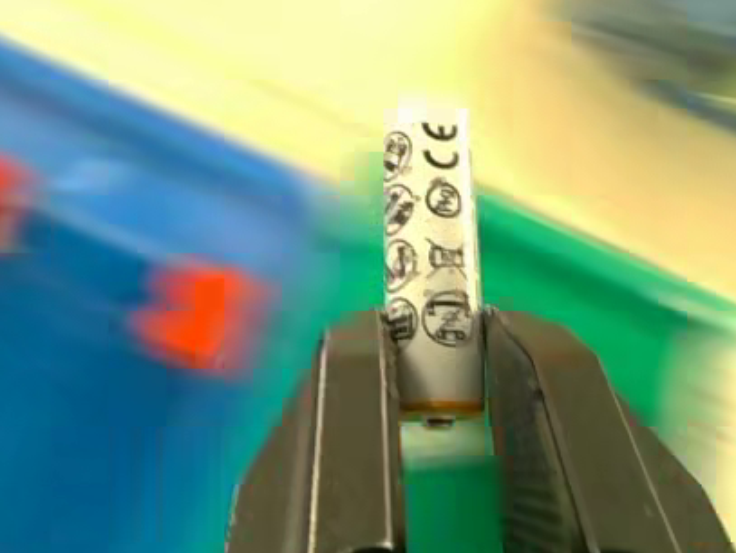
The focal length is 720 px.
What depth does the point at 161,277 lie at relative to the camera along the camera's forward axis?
214 mm

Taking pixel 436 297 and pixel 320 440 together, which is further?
pixel 436 297

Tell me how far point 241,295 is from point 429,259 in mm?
122

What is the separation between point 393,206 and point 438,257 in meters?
0.010

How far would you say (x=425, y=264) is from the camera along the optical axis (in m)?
0.100

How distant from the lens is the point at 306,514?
0.060 m

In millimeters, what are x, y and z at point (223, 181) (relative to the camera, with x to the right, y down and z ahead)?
(-47, -31, 227)

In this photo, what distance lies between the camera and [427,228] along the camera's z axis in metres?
0.102

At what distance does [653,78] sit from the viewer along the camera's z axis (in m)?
0.327

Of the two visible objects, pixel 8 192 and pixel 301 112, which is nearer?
pixel 8 192

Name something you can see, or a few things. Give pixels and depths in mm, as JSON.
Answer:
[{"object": "small silver-white battery", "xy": [429, 255], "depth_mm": 100}]

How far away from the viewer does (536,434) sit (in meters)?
0.068

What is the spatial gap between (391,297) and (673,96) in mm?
277

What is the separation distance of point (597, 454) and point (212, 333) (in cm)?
15.8

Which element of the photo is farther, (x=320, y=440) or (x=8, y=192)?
(x=8, y=192)

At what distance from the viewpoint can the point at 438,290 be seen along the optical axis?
0.098m

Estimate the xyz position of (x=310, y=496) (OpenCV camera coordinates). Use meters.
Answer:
(-0.005, 0.019, 0.061)

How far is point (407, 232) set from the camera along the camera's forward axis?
0.102m
